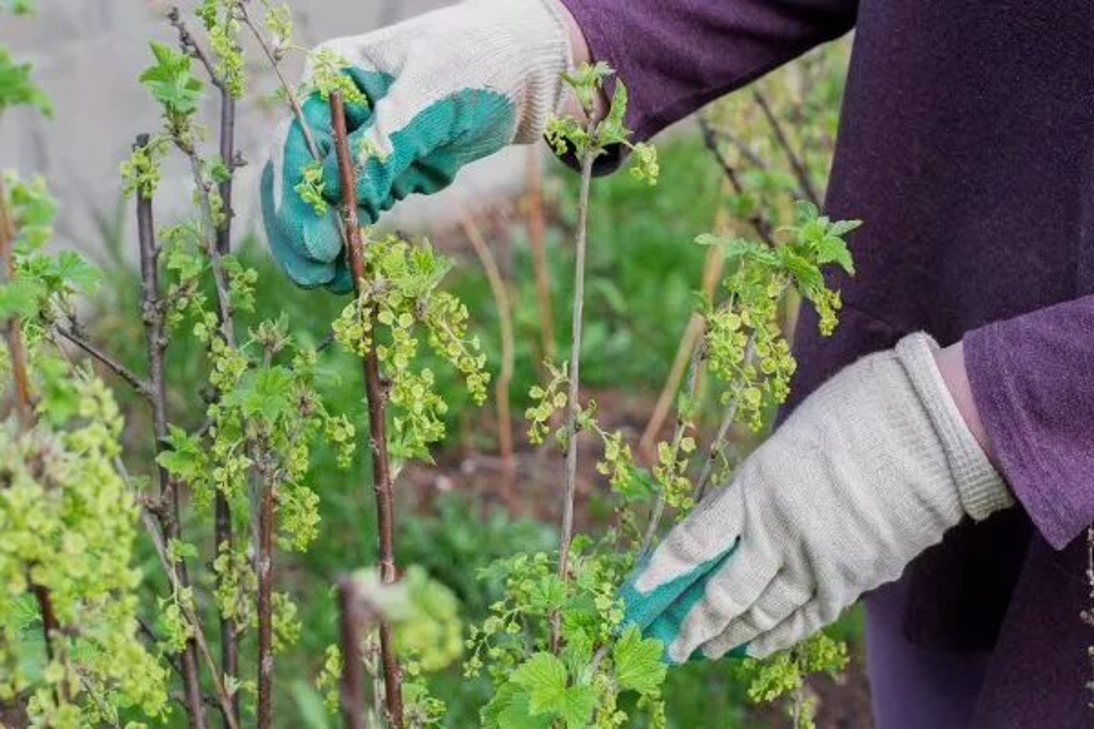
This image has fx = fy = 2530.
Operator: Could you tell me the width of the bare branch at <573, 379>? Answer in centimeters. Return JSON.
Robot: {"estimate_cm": 0.6}
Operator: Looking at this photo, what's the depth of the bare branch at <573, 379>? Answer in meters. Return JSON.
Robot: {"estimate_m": 1.290}
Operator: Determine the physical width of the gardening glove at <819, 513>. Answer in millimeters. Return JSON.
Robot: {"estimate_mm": 95}
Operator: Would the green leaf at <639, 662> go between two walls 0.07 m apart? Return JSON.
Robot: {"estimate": true}
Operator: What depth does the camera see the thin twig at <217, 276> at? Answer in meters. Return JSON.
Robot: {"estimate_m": 1.321}
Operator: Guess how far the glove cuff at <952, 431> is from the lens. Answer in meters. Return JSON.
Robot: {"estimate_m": 1.294}
